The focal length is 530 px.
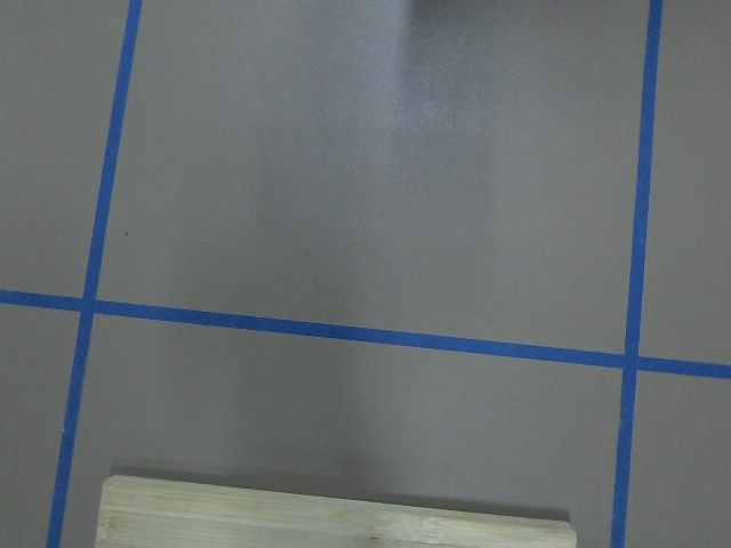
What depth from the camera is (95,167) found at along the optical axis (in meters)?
0.402

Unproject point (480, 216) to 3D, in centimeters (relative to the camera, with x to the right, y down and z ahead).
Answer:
(8.4, -4.2, 39.3)

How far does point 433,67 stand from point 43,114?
0.302 meters

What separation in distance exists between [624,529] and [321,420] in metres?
0.229

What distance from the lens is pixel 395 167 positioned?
1.303 feet

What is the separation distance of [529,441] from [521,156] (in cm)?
20.9

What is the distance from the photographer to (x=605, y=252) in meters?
0.389

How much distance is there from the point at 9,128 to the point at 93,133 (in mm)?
66

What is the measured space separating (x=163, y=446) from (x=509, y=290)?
278mm

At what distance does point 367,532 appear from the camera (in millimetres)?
364

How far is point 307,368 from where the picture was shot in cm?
38.8

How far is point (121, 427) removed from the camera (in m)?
0.387

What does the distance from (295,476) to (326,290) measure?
0.448 feet

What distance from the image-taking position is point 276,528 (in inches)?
14.35

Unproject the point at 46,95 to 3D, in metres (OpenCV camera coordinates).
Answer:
(-0.248, -0.137, 0.407)

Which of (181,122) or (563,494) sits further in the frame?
(181,122)

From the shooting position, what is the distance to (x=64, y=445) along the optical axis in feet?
1.270

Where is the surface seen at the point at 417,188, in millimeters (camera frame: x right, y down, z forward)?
(38, -63, 396)

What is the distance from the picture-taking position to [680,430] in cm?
37.8
